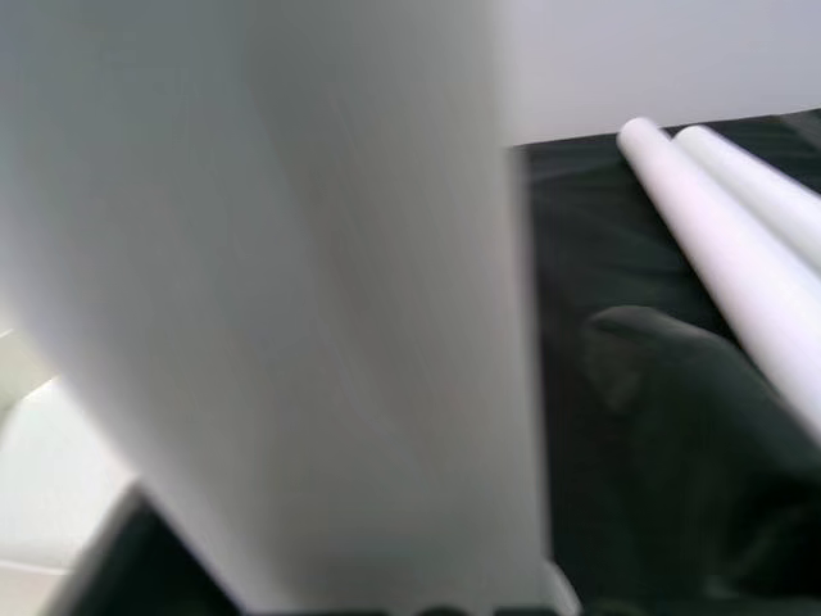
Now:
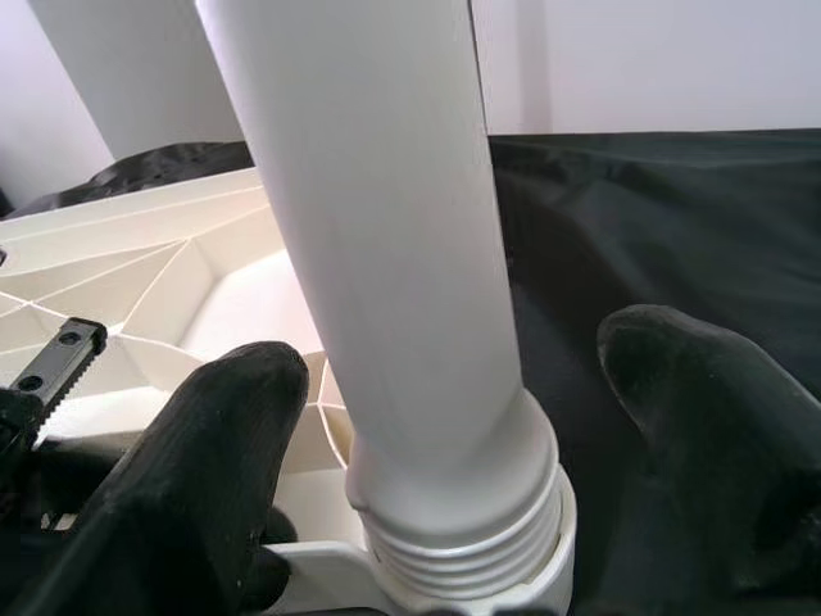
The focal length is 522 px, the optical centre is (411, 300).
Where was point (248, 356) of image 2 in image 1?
on the gripper
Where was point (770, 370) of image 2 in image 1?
on the gripper
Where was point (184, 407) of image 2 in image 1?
on the gripper
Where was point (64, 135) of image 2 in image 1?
out of view
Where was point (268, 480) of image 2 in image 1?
on the gripper
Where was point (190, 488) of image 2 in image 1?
on the gripper
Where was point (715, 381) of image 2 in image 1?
on the gripper
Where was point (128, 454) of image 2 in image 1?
on the gripper
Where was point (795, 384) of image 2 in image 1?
on the gripper
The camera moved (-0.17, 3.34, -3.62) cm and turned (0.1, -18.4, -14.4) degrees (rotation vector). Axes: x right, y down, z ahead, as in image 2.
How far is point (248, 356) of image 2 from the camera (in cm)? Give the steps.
Match in image 1: it moves with the camera, so can't triangulate
Depth ≈ 8.4 cm
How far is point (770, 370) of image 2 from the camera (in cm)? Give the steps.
Match in image 1: it moves with the camera, so can't triangulate
Depth ≈ 7.1 cm
